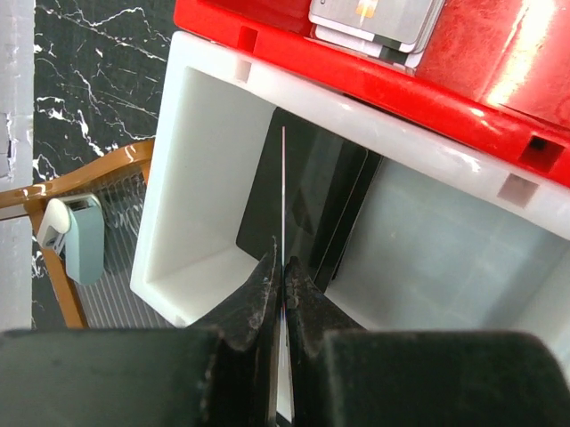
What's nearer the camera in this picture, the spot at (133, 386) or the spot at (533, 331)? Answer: spot at (133, 386)
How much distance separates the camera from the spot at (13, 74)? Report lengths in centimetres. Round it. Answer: 35
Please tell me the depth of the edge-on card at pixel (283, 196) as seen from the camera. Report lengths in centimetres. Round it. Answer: 20
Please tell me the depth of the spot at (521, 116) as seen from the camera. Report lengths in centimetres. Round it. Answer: 15
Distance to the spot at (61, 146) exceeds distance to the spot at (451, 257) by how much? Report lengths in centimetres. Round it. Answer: 16
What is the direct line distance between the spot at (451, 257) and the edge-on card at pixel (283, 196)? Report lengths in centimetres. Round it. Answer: 9
